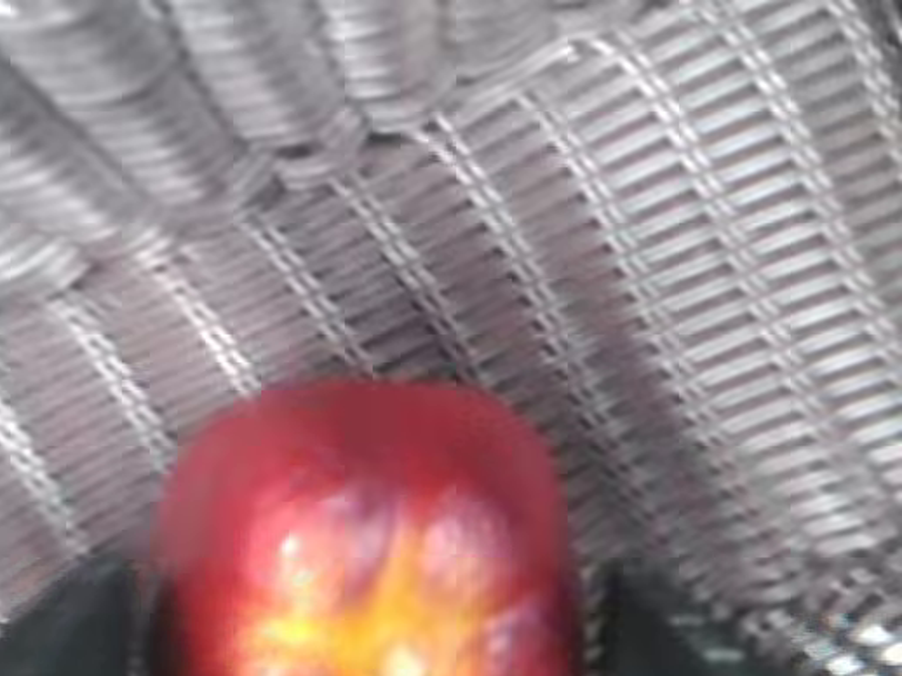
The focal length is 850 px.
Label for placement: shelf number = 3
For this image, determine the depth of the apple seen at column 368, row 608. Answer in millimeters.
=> 93 mm
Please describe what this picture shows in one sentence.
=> A blurry close-up shows a shiny red and yellow rounded object, resembling a fruit, between dark gripper parts at the bottom edge, with a silvery-grey woven or ribbed surface behind it.
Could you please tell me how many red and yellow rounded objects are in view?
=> Just one.
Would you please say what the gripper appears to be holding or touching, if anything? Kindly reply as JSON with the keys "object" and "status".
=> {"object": "shiny red and yellow rounded object, possibly a fruit", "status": "between the dark gripper parts; contact is not clear"}
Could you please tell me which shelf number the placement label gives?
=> Shelf 3
